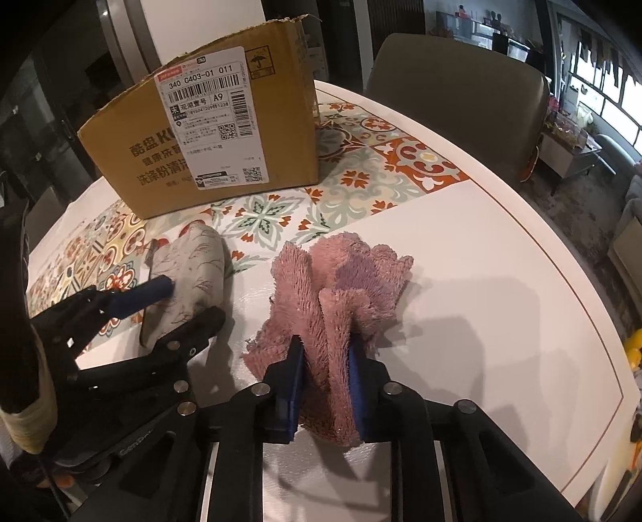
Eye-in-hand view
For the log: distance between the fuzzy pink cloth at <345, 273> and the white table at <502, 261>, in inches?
5.0 inches
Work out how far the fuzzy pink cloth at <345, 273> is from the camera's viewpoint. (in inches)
4.8 inches
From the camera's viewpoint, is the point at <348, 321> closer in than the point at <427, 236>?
yes
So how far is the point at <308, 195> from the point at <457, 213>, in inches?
5.1 inches
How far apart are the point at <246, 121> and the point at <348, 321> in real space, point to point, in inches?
6.4 inches
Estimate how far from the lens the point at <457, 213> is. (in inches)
7.1 inches
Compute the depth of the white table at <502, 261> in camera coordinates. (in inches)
6.0 inches
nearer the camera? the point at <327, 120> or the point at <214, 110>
the point at <214, 110>
